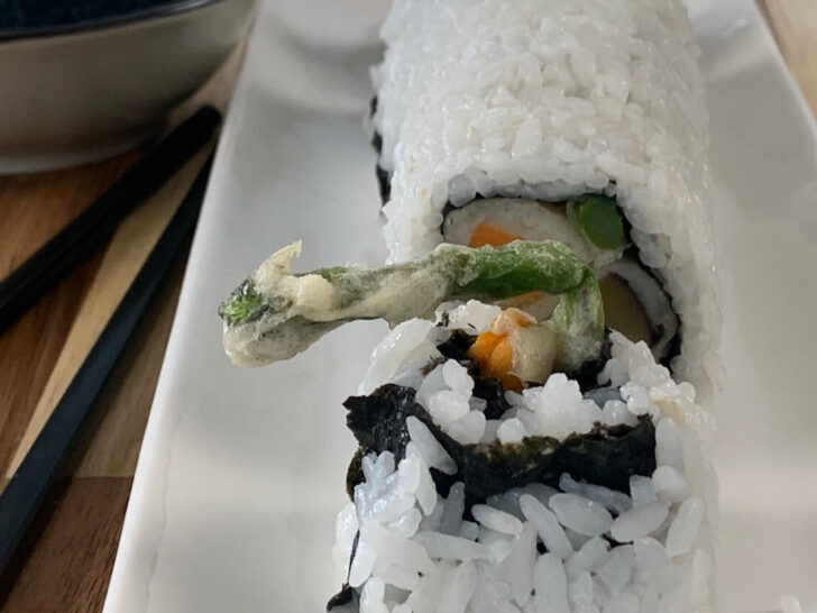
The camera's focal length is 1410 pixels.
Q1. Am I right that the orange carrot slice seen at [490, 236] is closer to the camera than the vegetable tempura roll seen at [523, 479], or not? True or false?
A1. false

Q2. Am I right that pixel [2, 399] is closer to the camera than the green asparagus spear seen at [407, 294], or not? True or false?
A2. false

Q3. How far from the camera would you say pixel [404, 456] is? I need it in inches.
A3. 7.6

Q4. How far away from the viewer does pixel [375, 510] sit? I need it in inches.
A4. 7.6

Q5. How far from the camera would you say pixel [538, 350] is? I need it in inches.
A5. 8.0

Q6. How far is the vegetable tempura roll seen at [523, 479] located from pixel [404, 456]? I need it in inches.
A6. 0.7

